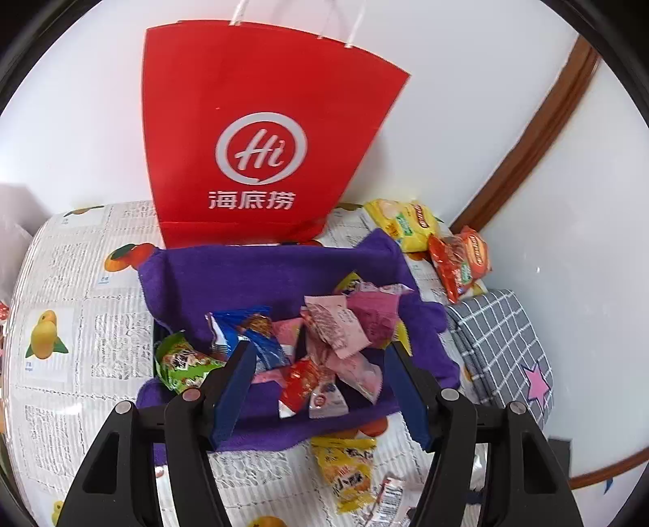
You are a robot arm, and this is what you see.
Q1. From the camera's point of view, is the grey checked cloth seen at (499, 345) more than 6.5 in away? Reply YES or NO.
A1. YES

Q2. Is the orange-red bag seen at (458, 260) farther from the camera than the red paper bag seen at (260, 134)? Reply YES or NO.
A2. YES

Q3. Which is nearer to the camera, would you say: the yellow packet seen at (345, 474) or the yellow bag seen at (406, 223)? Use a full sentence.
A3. Comparing the yellow packet seen at (345, 474) with the yellow bag seen at (406, 223), the nearer to the camera is the yellow packet.

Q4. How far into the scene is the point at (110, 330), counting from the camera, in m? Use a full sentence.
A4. Along the camera's viewing axis, the point at (110, 330) is 0.201 m out.

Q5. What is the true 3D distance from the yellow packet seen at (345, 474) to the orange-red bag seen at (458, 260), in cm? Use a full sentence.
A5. A string stretched from the yellow packet seen at (345, 474) to the orange-red bag seen at (458, 260) would measure 37.7 cm.

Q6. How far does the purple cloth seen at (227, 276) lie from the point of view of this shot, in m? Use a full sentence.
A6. The purple cloth seen at (227, 276) is at a depth of 0.277 m.

